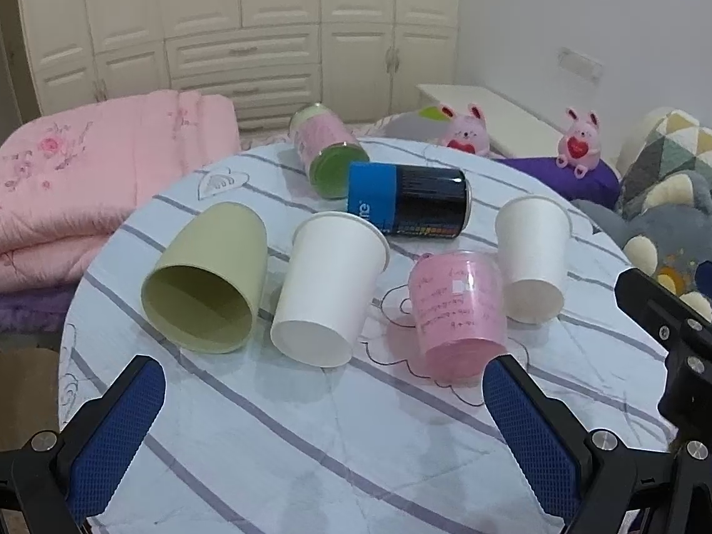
Taking the pink translucent cup seen at (458, 315) as the fixed target, in which direction, right or left, must the white paper cup seen at (330, 290) travel within the frame? Right.
To place the pink translucent cup seen at (458, 315) at the pale green cup seen at (205, 284), which direction across the image would it travel, left or right? Left.
When the blue-and-black can seen at (408, 202) is moved over to the pink translucent cup seen at (458, 315), does it end up farther from the camera or closer to it? Closer.
